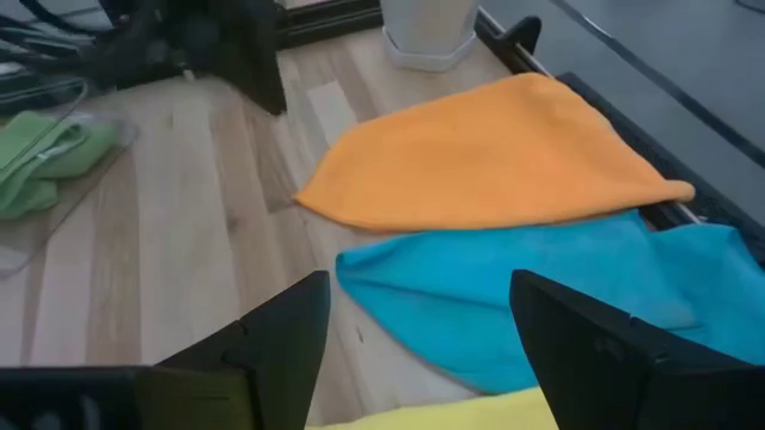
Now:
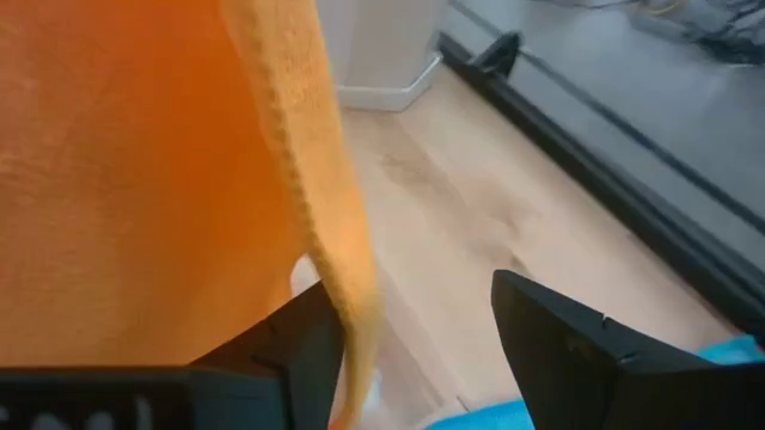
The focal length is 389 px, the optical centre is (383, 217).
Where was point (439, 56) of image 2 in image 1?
[475, 33]
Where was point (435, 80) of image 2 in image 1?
[471, 51]
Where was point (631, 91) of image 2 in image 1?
[714, 73]
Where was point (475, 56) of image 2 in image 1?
[501, 33]
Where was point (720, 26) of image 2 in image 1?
out of view
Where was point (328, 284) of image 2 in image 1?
on the gripper
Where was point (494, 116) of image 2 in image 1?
[510, 77]
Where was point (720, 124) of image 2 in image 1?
out of view
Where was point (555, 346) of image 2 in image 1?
on the gripper
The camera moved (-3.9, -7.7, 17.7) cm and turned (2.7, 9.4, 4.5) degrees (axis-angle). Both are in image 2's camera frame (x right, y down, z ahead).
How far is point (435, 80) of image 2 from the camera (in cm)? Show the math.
Same point in image 1: (471, 51)
Lens distortion: small
Without the rotation = (471, 51) rotated by (-2.7, -9.4, -4.5) degrees = (393, 72)
Parallax in x = 393 − 435 = -42 px
Pixels from centre = 393 − 383 = 10 px
Depth = (focal length × move right − pixels from centre × move ahead) / parallax = (389 × (-3.9) − 10 × 17.7) / (-42) = (-1517.1 − 177) / (-42) = -1694.1 / (-42) = 40.3 cm
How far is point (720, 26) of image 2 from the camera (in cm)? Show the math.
Same point in image 1: out of view, so can't triangulate
Estimated depth ≈ 227.7 cm
